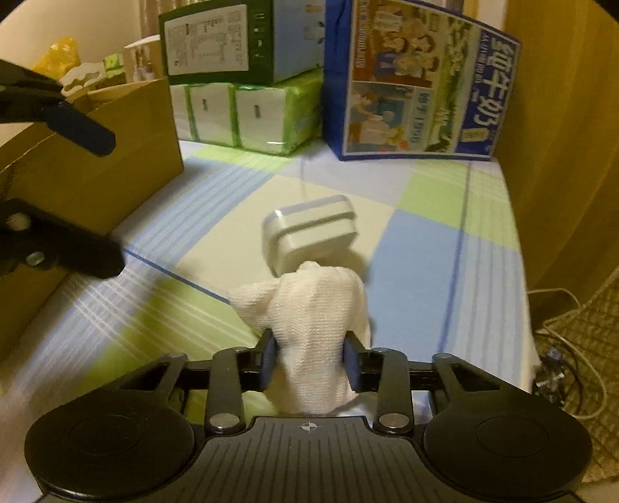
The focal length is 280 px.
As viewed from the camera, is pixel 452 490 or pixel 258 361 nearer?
pixel 452 490

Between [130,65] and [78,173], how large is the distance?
1.170 feet

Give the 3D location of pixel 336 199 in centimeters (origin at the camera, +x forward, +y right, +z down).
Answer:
(19.3, 1.9, -4.7)

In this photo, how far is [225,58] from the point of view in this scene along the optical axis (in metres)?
0.287

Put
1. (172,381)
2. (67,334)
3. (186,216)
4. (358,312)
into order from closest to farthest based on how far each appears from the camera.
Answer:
(172,381)
(358,312)
(67,334)
(186,216)

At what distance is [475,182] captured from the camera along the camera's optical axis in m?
0.343

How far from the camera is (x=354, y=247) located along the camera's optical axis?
250 millimetres

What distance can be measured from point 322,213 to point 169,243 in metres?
0.155

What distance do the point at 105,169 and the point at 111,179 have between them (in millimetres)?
15

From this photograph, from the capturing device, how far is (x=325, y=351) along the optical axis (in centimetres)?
12.7

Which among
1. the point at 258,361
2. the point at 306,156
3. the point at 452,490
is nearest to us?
the point at 452,490

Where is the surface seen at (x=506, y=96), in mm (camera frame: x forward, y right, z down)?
(308, 303, -261)

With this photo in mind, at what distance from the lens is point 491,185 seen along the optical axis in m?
0.344

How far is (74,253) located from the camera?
0.075 metres

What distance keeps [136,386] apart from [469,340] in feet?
0.689

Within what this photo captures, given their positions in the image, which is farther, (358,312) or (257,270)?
(257,270)

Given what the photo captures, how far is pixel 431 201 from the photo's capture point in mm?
304

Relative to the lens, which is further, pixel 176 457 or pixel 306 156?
pixel 306 156

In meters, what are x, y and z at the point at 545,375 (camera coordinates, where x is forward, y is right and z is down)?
(0.437, 0.514, 0.233)

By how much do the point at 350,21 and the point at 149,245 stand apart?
12.24 inches

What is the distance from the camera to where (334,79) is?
0.306 meters

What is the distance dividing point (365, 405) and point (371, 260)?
0.420 ft

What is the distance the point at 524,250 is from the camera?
51.8cm
